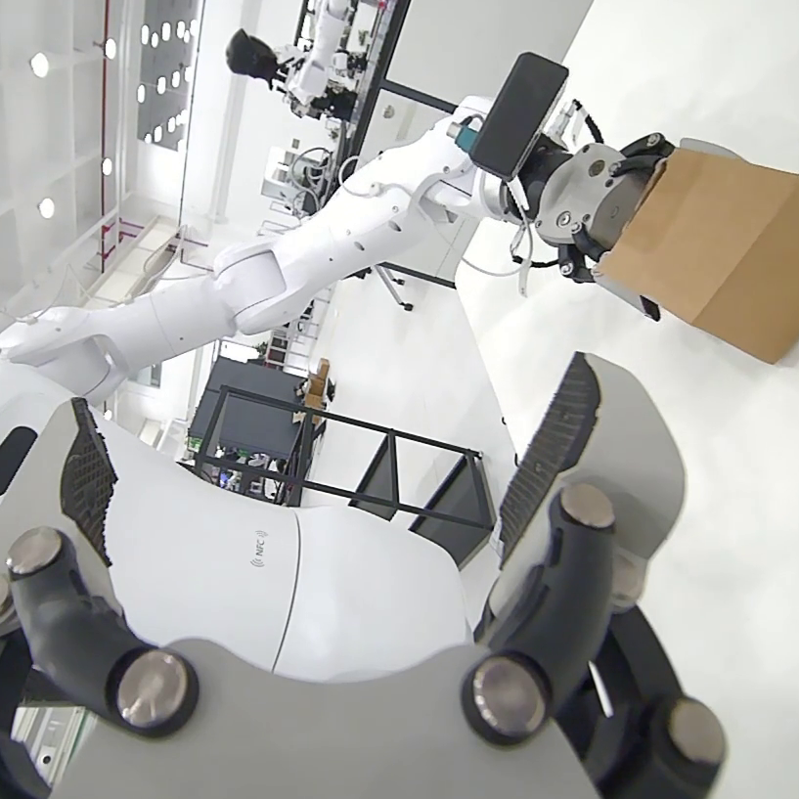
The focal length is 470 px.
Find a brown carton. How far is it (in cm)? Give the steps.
Position in the image: (744, 250)
Edge pixels: (690, 323), (787, 173)
Size in the image = sqrt((787 - 690)^2 + (323 - 173)^2) = 179 px
Physical size: about 8.2 cm
Depth = focal length * physical size / size in the image = 470 * 8.2 / 179 = 21.5 cm
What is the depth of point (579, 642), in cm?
6.1
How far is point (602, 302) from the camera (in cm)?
42.9
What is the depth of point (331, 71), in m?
1.805
